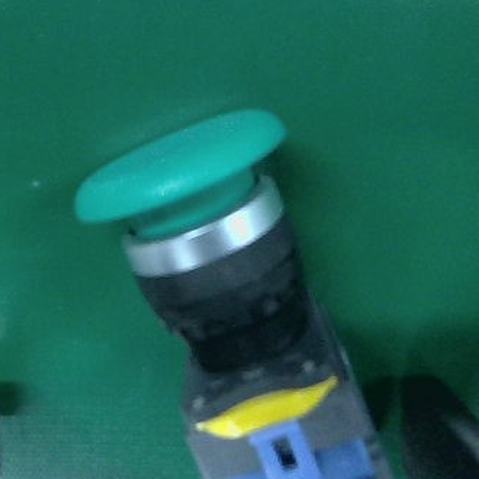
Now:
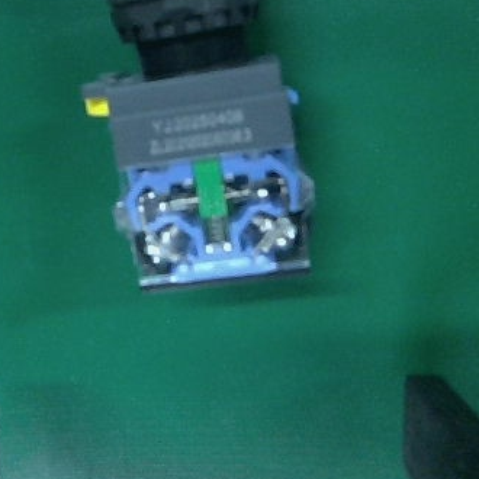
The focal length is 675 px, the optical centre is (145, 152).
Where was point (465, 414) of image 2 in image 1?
on the gripper
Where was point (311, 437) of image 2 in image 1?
out of view
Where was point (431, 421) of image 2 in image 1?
on the gripper
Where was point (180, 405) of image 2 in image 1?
out of view
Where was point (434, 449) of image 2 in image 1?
on the gripper
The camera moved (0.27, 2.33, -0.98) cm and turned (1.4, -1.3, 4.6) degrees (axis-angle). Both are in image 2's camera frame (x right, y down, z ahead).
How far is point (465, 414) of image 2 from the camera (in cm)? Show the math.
Same point in image 1: it moves with the camera, so can't triangulate
Estimated depth ~ 12.5 cm
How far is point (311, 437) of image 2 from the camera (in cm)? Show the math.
Same point in image 1: out of view, so can't triangulate
Estimated depth ~ 15.4 cm
